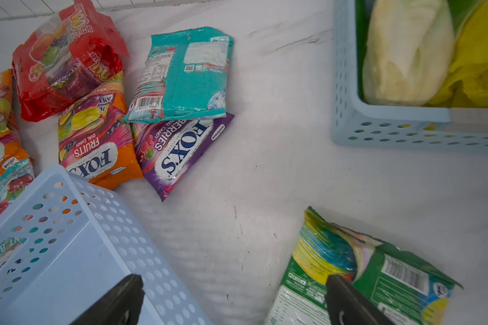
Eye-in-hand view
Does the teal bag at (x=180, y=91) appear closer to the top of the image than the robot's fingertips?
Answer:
yes
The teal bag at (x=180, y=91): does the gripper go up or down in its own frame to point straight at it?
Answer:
up
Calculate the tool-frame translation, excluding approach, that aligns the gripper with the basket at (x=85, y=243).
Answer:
0.196 meters left, 0.103 meters down
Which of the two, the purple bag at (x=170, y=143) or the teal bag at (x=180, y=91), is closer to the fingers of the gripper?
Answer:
the purple bag
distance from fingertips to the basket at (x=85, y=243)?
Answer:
0.255 meters
